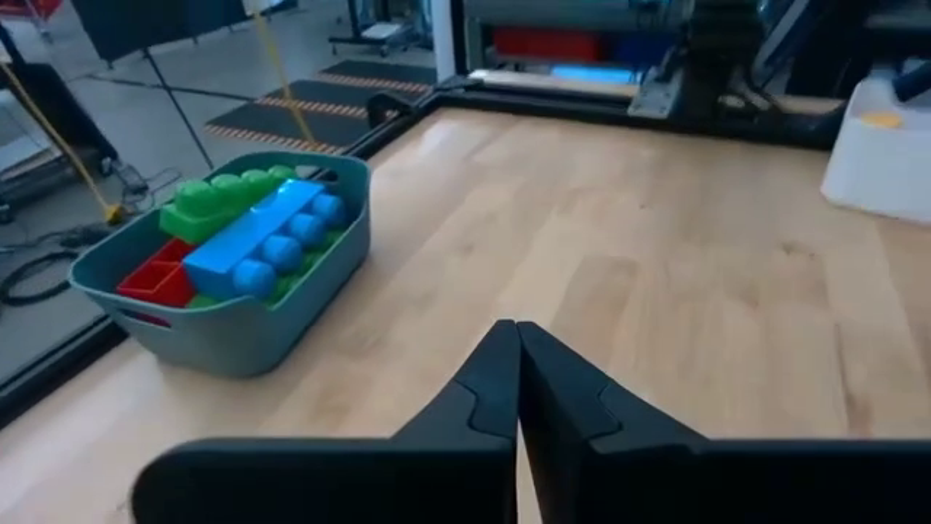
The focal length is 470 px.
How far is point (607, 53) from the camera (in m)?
2.203
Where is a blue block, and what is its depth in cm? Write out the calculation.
Location: (253, 252)
Edge pixels: (203, 295), (333, 196)
Size in the image = sqrt((333 - 203)^2 + (295 - 196)^2) = 163 px
True size: about 12.6 cm
Distance = focal length * true size / size in the image = 470 * 12.6 / 163 = 36.3 cm
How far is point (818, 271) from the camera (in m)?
0.380
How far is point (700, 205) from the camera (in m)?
0.467
